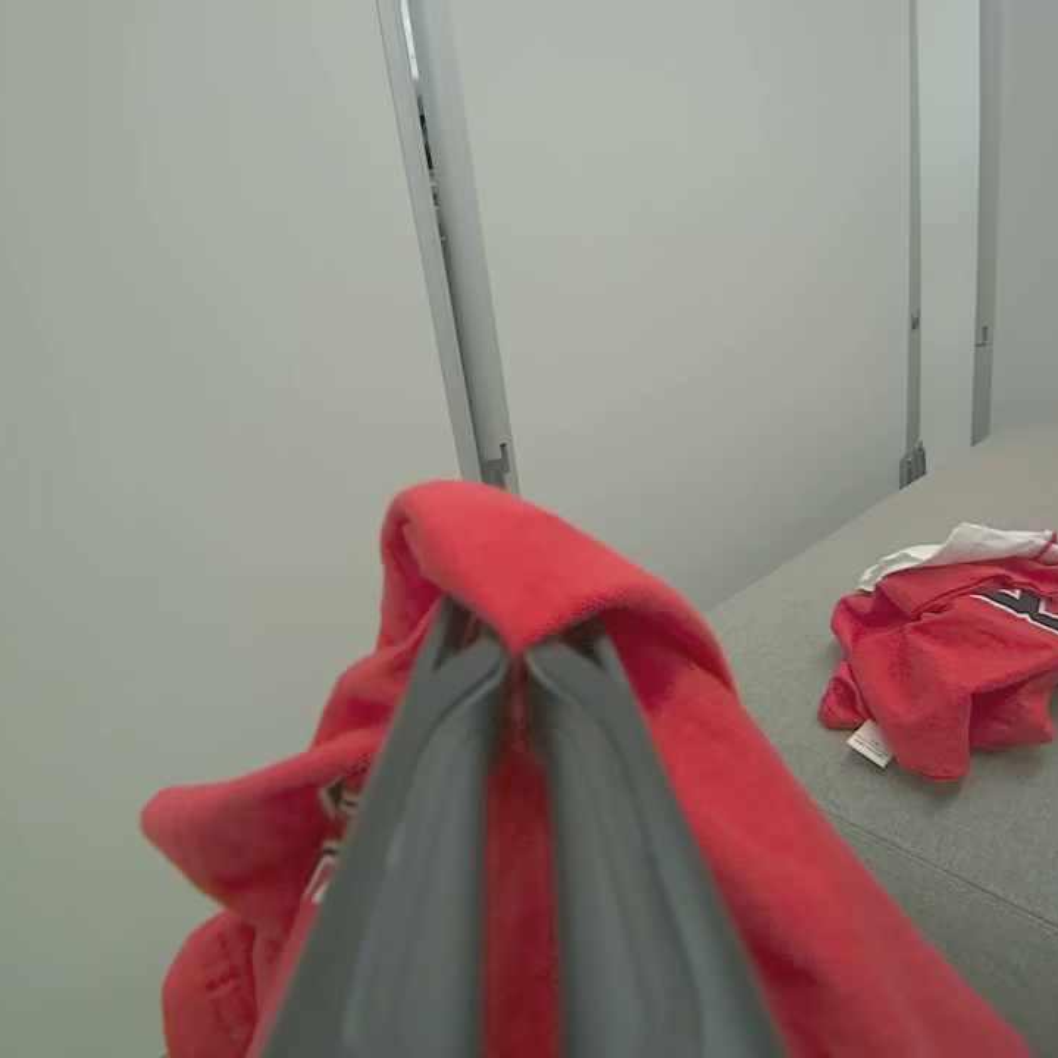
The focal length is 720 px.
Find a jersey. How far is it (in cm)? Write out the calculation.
Position in the image: (992, 663)
Edges: (915, 547), (1055, 728)
Span in the image = √((1055 − 915)² + (728 − 547)²) = 229 px
Real span ≈ 13.6 cm
Depth = focal length × real span / span in the image = 720 × 13.6 / 229 = 42.8 cm
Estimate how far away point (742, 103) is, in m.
0.955
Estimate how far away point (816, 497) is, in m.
1.272
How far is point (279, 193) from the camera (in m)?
0.594
